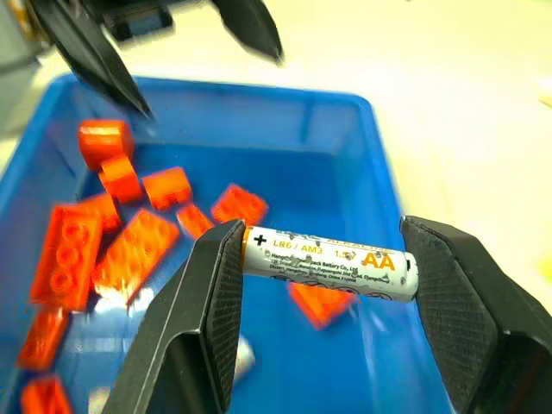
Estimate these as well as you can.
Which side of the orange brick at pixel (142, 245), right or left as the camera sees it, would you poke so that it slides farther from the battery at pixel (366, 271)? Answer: Right.
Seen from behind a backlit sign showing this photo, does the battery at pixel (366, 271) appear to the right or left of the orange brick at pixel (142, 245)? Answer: Left.
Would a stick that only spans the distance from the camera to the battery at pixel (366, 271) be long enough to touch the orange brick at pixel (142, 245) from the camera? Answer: No.
